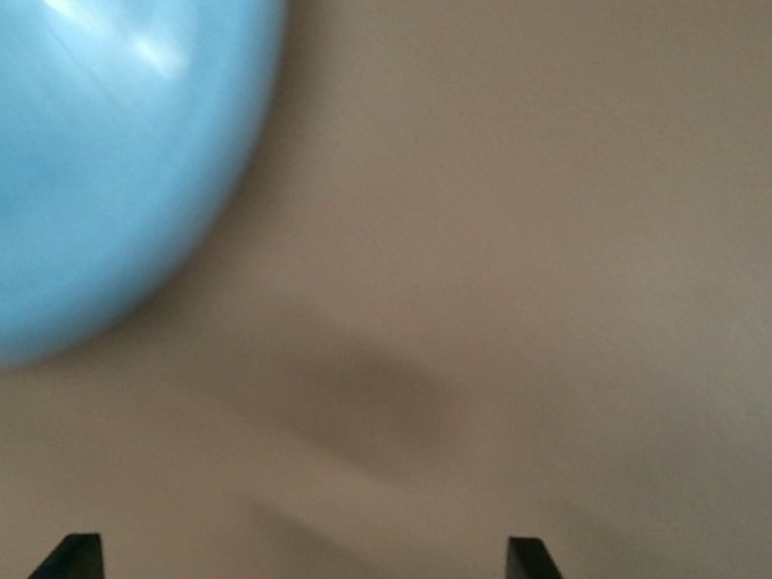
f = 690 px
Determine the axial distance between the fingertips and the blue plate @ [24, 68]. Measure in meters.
0.037 meters
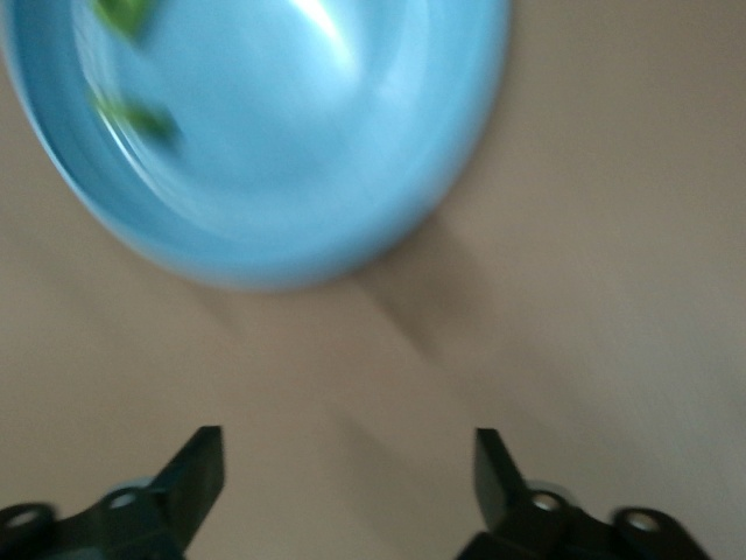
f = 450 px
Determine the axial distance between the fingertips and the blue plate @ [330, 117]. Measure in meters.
0.036 meters
